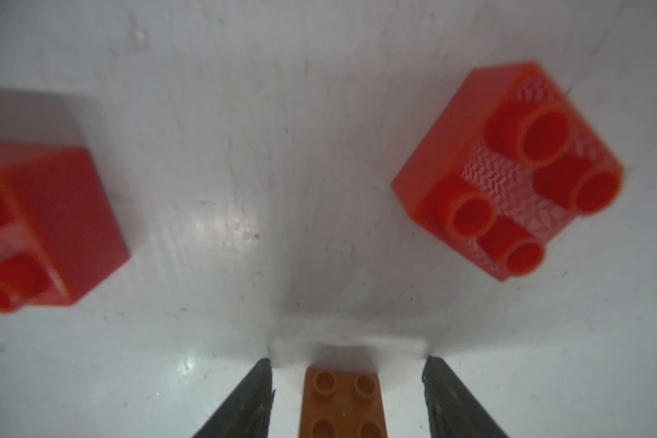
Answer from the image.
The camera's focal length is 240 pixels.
Prompt: Look at the long red brick at (x=43, y=227). Is the brown brick at (x=342, y=402) farther from the camera than that, or closer?
Response: Farther

Prompt: Should the gripper translate right or left in the image frame to decrease separation from the small red brick at (x=509, y=171)?
Response: Right

Prompt: If the brown brick at (x=342, y=402) stays put, which way does the long red brick at (x=43, y=227) go to reach it, right or left?
Response: Right

Prompt: For the brown brick at (x=342, y=402) to reach the long red brick at (x=43, y=227), which vertical direction in the image does it need to move?
Response: Up

Prompt: Does the small red brick at (x=509, y=171) lie farther from the camera than the brown brick at (x=342, y=402), or closer to it?
Response: Closer

